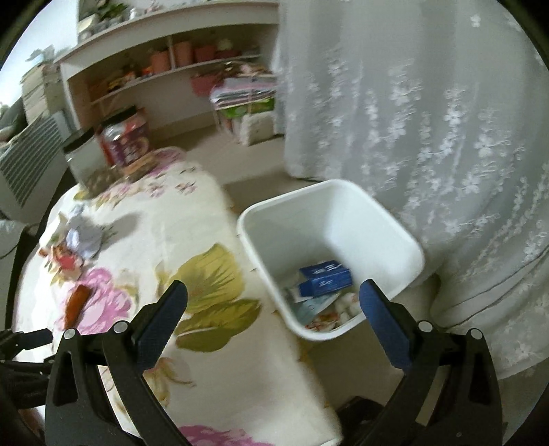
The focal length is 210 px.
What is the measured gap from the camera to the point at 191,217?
32.2 centimetres

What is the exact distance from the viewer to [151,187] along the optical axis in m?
0.38

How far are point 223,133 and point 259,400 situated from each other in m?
1.24

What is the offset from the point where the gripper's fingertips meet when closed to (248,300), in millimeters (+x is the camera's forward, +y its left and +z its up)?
(100, 31, -50)

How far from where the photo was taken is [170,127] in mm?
1120

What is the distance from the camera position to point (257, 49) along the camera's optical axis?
34.37 inches

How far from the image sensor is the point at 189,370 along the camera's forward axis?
0.17 metres

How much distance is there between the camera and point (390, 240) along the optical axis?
1.026 feet

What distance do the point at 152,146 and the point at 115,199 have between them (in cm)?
15.0

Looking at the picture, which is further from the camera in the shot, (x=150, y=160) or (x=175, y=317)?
(x=150, y=160)

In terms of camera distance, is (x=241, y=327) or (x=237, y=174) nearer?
(x=241, y=327)

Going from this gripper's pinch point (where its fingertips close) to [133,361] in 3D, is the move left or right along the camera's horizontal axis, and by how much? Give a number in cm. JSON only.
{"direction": "left", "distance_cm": 4.9}

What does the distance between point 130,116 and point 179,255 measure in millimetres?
323

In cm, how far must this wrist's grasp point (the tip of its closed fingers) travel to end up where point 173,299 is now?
6.3

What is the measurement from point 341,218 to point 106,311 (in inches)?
17.53

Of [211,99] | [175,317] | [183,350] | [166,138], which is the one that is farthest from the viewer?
[166,138]

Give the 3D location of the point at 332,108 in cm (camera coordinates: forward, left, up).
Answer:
(54.9, -17.2, 34.6)

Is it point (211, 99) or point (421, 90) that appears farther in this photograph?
point (211, 99)

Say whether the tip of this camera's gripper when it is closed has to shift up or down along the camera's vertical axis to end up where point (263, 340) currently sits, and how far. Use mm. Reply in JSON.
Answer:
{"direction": "down", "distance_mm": 85}

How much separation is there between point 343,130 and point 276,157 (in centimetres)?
40.3

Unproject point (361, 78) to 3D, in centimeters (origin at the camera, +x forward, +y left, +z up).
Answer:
(37.1, -19.8, 33.6)

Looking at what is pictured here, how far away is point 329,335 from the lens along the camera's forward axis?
0.637 ft

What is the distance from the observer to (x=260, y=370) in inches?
6.96

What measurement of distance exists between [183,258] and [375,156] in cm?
43.9

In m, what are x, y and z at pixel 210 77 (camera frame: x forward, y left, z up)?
(0.884, 0.342, 0.779)

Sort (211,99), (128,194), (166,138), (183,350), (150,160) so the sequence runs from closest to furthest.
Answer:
(183,350)
(128,194)
(150,160)
(211,99)
(166,138)

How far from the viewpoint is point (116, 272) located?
249 millimetres
